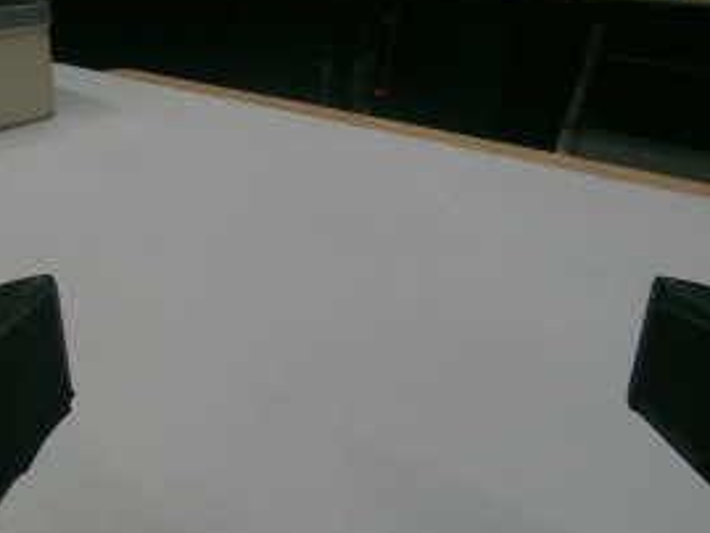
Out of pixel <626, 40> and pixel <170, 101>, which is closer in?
Pixel <170, 101>.
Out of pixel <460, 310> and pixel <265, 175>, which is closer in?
Pixel <460, 310>.
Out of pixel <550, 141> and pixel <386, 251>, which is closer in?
Pixel <386, 251>.
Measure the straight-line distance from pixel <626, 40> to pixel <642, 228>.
55.3 in.
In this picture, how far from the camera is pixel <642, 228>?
14.3 in.
